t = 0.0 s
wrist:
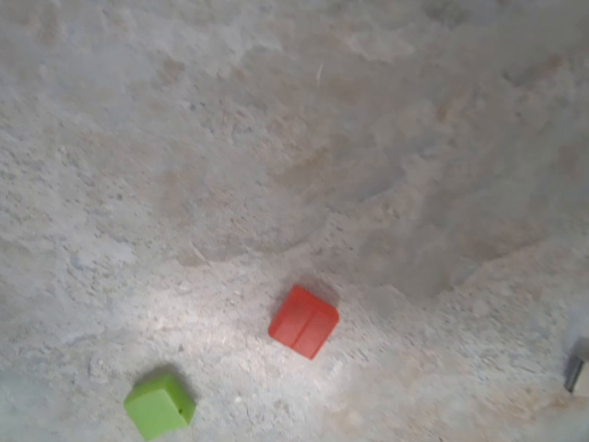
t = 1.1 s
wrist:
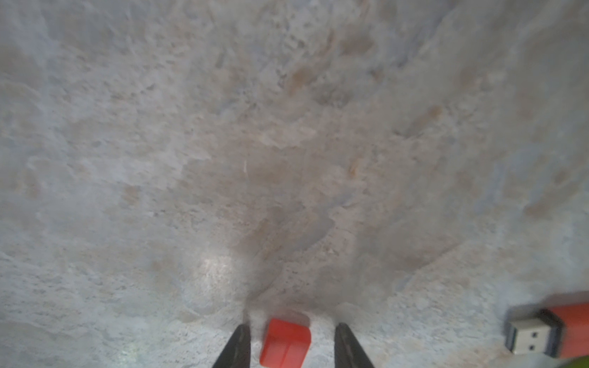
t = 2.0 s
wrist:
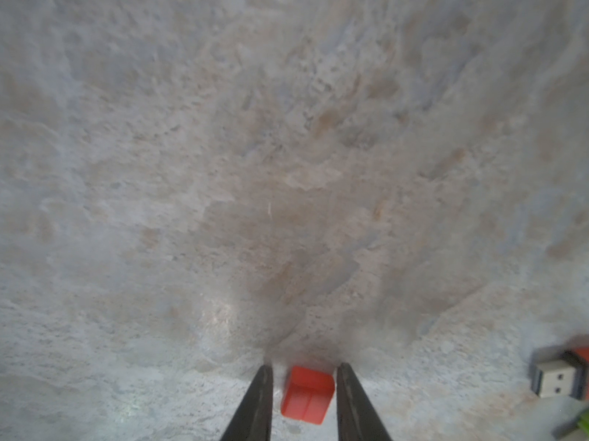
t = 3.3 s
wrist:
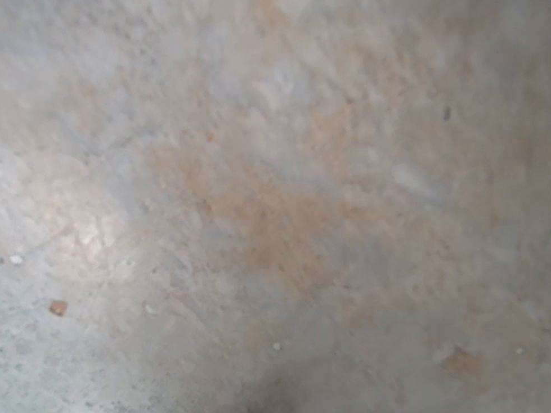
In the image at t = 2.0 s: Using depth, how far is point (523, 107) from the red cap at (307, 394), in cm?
11.0

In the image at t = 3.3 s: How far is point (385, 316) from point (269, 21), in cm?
5.8

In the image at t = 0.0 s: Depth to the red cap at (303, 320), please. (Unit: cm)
11.2

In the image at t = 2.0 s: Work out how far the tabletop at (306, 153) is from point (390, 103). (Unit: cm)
2.7

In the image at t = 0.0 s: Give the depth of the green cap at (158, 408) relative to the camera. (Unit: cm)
12.2

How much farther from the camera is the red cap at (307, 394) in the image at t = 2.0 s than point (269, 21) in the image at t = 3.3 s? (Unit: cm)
2.2

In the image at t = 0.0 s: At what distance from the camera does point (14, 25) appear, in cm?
10.3

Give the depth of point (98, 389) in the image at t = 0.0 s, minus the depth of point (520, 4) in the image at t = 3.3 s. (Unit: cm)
6.3

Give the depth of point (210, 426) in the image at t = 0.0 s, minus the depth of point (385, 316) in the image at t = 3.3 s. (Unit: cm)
5.1

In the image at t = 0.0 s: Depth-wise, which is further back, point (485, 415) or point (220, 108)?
point (485, 415)

